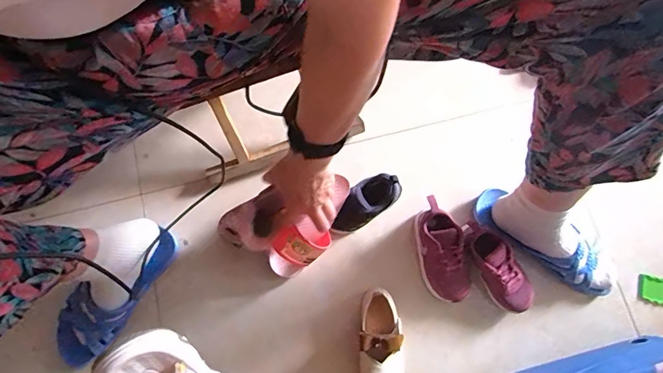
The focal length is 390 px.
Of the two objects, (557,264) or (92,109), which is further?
(557,264)

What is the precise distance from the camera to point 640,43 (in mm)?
314

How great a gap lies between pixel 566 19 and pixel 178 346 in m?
0.414

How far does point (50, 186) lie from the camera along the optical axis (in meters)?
0.367

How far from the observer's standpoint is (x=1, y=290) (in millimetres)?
394

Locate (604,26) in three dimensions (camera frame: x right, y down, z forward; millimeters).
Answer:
(222, -130, 316)

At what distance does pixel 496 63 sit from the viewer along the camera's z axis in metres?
0.390

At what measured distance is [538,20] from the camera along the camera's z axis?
329 millimetres

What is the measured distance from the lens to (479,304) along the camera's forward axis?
27.20 inches

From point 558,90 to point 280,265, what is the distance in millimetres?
478

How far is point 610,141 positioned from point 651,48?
12.2cm

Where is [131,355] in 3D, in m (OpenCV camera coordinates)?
(-0.149, 0.126, 0.290)

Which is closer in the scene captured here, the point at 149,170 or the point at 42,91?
the point at 42,91

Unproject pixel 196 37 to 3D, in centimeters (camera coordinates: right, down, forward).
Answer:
(-10.4, -11.5, 30.1)

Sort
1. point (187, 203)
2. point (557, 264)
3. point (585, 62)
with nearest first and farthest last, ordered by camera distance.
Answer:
point (585, 62) → point (557, 264) → point (187, 203)

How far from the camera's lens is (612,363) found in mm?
552

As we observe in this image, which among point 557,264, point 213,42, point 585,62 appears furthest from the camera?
point 557,264

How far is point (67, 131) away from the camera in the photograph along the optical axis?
0.340m

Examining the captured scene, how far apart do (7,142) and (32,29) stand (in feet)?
0.331

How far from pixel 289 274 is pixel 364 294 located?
139 mm

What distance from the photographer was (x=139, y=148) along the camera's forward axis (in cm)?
76.1

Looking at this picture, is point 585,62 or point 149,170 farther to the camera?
point 149,170

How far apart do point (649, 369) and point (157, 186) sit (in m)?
0.828
